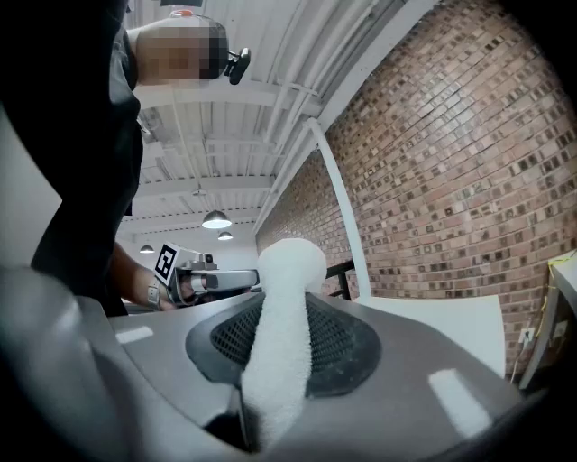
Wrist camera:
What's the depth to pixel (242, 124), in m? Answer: The depth is 1.552m.
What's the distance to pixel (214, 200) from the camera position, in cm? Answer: Roughly 332.5cm.
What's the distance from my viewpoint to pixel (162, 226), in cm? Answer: 312.1cm.
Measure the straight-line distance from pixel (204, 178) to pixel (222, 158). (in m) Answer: Roughly 0.595m.
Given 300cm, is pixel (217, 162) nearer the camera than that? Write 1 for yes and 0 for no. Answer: 1
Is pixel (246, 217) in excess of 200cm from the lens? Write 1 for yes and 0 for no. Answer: 1
